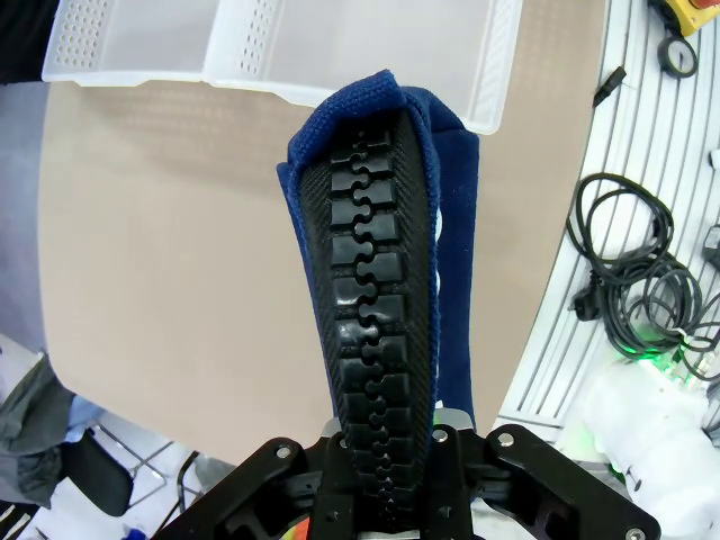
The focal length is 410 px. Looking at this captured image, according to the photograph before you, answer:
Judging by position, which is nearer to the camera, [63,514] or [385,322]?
[385,322]

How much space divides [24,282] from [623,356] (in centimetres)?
240.1

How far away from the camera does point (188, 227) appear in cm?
38.4

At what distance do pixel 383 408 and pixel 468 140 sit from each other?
10.0cm

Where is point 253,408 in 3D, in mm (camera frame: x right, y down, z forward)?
(-121, 148, 432)

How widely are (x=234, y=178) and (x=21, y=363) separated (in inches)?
96.44

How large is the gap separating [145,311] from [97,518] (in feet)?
8.353

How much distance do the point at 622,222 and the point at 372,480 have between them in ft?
1.656

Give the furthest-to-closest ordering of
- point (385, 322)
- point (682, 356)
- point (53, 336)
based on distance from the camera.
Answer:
point (53, 336), point (682, 356), point (385, 322)

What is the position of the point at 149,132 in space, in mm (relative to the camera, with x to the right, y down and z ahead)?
(-218, -148, 363)

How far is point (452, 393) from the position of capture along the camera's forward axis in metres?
0.179

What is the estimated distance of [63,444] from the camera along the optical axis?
1.276 metres

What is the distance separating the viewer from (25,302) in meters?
1.647

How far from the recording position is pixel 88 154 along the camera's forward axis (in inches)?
14.92

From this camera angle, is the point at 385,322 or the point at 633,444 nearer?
the point at 385,322

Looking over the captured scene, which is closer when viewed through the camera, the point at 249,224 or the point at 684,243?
the point at 249,224

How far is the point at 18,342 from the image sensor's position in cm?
174.7

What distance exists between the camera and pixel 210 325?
0.411m

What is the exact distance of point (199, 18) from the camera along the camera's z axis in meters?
0.322

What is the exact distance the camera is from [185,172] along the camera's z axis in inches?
14.54

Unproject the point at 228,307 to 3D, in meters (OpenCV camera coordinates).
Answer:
(-0.135, 0.032, 0.402)

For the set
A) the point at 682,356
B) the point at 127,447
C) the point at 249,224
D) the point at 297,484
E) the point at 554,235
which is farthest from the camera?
the point at 127,447

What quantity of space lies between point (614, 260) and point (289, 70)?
425mm
